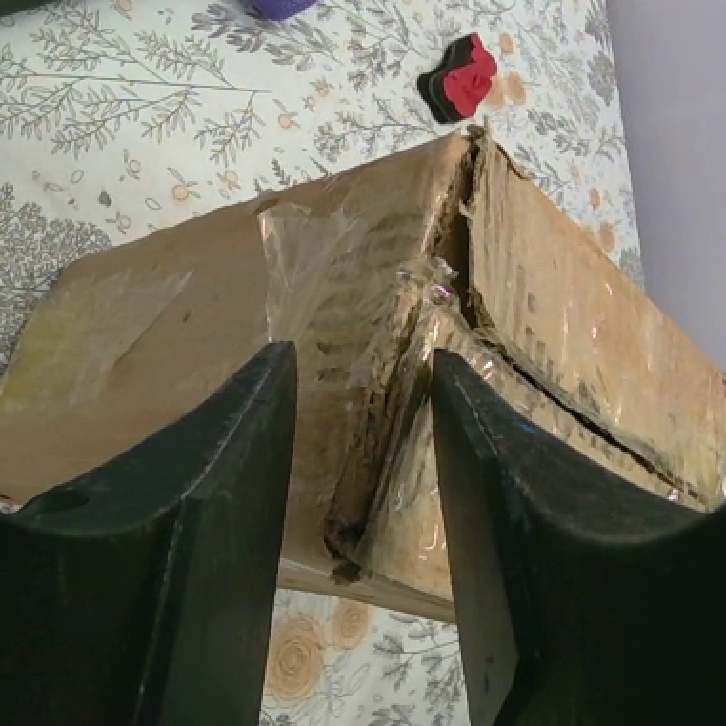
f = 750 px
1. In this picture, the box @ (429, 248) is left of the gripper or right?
right
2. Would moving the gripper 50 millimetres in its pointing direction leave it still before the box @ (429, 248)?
No
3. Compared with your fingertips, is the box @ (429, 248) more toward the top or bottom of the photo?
Top
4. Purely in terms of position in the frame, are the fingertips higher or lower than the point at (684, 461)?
Higher
